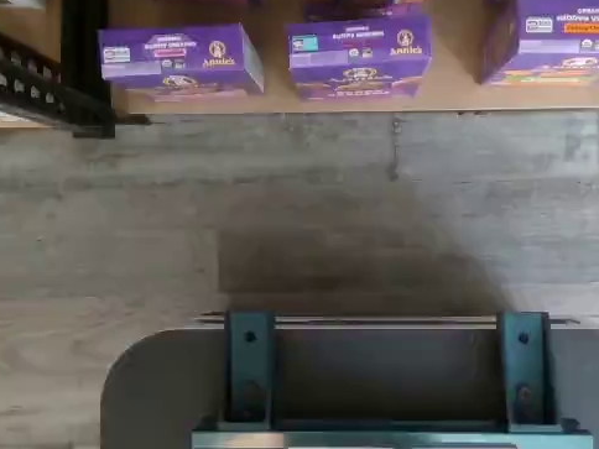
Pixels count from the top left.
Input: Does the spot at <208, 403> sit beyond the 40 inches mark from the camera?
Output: nope
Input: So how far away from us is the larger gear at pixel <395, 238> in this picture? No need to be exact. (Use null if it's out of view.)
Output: null
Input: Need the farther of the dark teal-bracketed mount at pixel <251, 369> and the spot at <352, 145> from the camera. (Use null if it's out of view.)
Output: the spot at <352, 145>
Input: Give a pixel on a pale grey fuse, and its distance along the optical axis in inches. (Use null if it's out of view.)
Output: null
